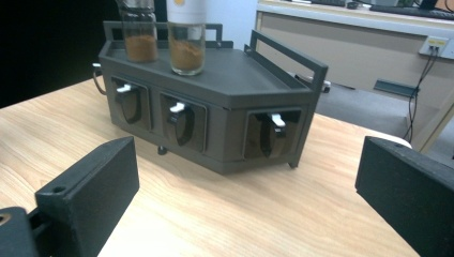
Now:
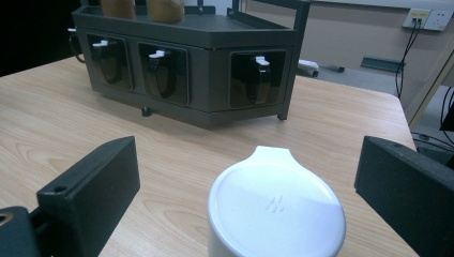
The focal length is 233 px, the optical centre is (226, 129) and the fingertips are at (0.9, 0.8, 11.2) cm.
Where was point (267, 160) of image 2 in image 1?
out of view
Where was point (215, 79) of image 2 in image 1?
[232, 135]
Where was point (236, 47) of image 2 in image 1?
[253, 107]
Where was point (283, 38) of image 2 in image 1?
[299, 97]
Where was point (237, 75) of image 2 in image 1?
[252, 131]
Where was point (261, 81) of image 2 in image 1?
[276, 138]
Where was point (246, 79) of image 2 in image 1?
[261, 133]
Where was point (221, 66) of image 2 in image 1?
[238, 124]
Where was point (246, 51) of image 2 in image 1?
[263, 111]
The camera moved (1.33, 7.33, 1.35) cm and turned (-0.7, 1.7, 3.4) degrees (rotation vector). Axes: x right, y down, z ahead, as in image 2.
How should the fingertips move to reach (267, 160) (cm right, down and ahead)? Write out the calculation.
In image 1: out of view, so can't triangulate
Depth ≈ 13.0 cm
Right of the camera = (x - centre x) * depth / focal length = (267 - 226) * 13.0 / 233 = 2.3 cm
Down from the camera = (y - centre y) * depth / focal length = (160 - 129) * 13.0 / 233 = 1.7 cm
From the fingertips = (right, down, depth) - fingertips = (2.3, 1.7, 13.0) - (0.9, 0.8, 11.2) = (1.4, 0.9, 1.8) cm
Would the fingertips close on that exact spot? maybe
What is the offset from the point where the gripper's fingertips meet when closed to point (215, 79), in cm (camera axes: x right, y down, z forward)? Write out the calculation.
In image 1: (232, 135)
Lens distortion: small
Corrected for the turn = (232, 135) rotated by (0.7, -1.7, -3.4) degrees = (225, 132)
Disparity in y = 132 - 79 = 53 px
Pixels from centre = 132 - 129 = 3 px
Depth = (focal length * move down - pixels from centre * move ahead) / disparity = (233 * 7.33 - 3 * 1.35) / 53 = (1707.89 - 4.05) / 53 = 1703.84 / 53 = 32.1 cm
Right of the camera = (x - centre x) * depth / focal length = (215 - 226) * 32.1 / 233 = -1.5 cm
Down from the camera = (y - centre y) * depth / focal length = (79 - 129) * 32.1 / 233 = -6.9 cm
From the fingertips = (right, down, depth) - fingertips = (-1.5, -6.9, 32.1) - (0.9, 0.8, 11.2) = (-2.4, -7.7, 20.9) cm
Would the fingertips close on that exact spot? no
